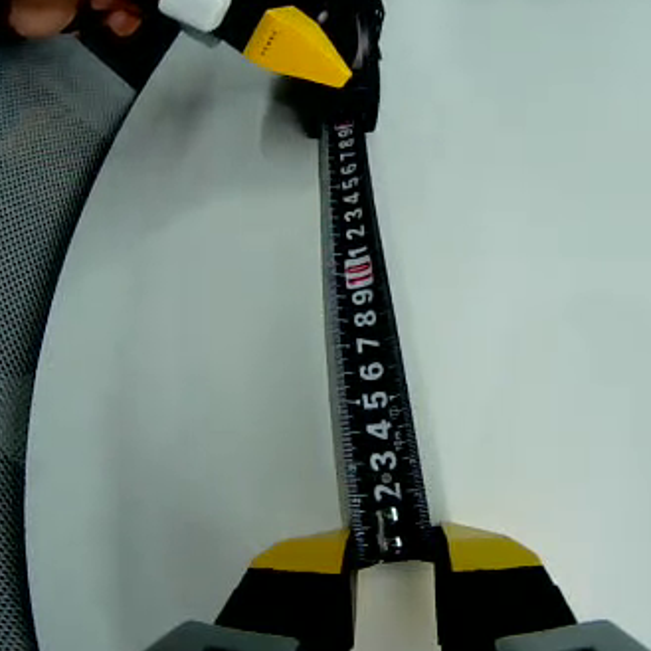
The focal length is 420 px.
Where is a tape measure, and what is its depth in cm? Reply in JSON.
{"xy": [374, 430], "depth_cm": 12.5}
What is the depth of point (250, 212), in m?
0.190
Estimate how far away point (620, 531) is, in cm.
12.0
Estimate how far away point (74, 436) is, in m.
0.145
